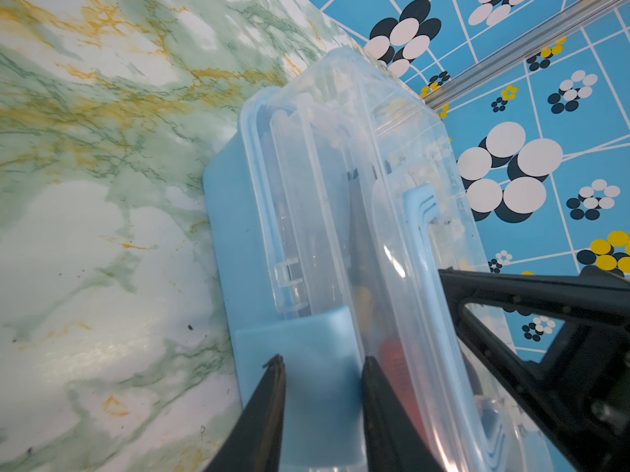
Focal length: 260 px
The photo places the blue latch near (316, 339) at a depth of 100 mm.
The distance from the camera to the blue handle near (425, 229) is 119 mm.
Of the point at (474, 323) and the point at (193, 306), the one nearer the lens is the point at (474, 323).
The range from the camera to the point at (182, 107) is 185 mm.
